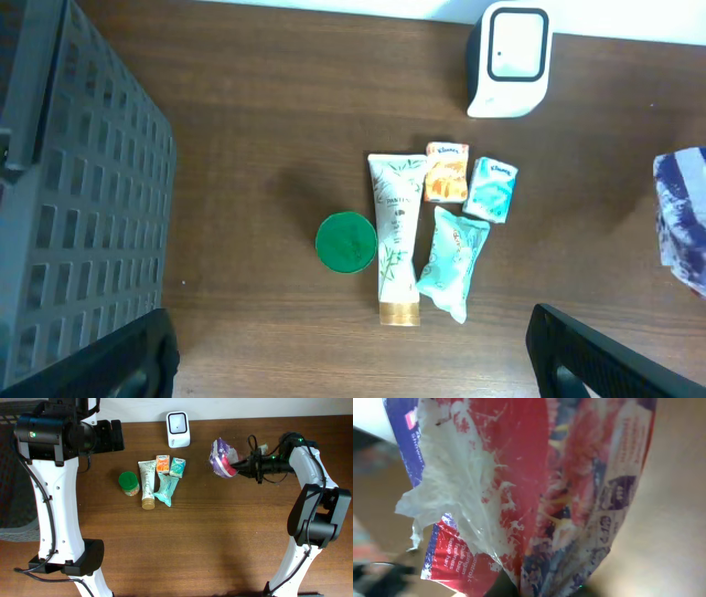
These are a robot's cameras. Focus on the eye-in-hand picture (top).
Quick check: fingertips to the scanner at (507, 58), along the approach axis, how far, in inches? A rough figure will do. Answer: 16
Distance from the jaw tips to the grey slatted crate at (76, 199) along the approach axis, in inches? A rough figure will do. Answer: 6
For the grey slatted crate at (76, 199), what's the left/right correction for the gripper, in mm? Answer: 199 left
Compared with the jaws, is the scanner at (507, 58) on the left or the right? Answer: right
